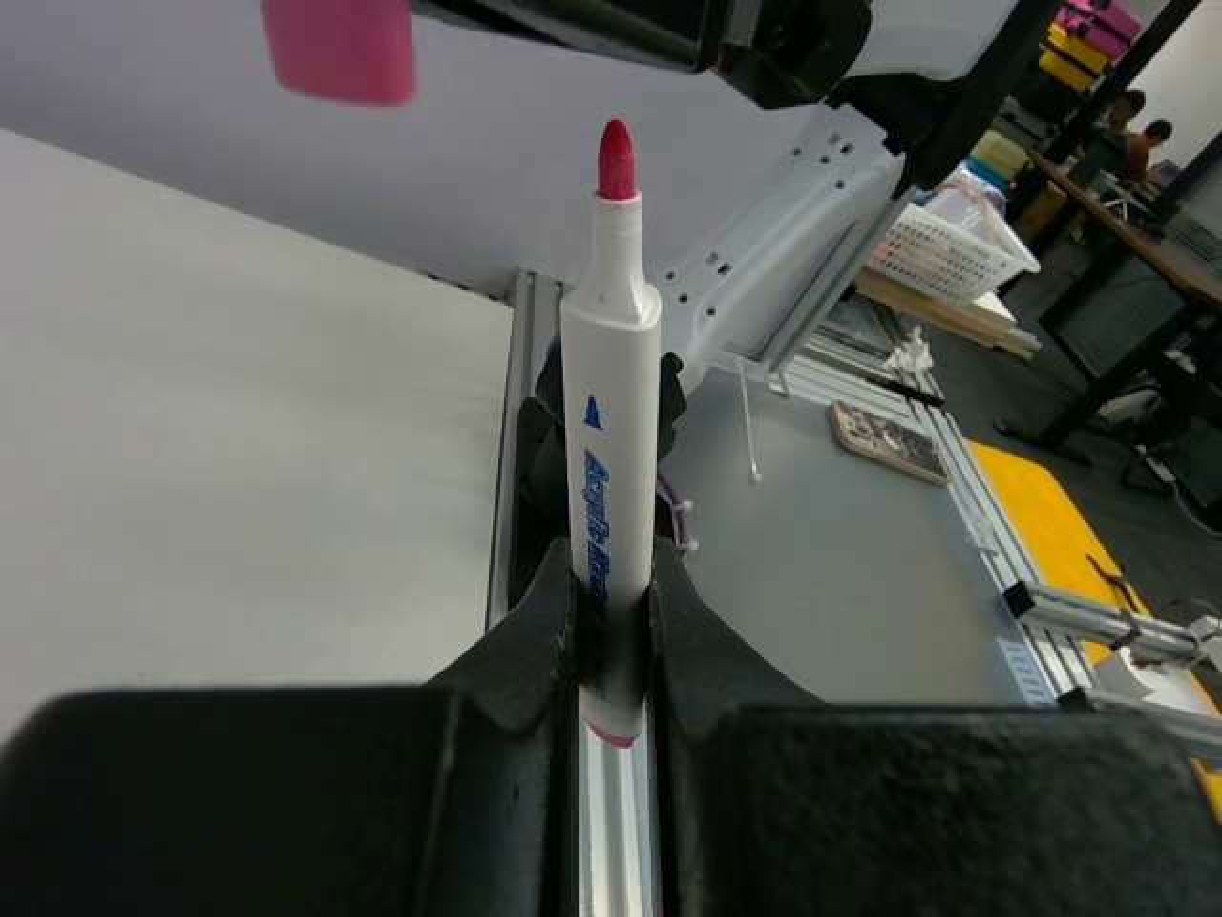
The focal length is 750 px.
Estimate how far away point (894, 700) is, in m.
0.56
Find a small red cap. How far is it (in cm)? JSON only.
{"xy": [617, 163], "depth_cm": 7.9}
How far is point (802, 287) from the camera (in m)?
0.79
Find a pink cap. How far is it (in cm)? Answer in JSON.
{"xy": [337, 48], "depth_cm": 6.4}
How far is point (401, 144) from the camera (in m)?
0.66
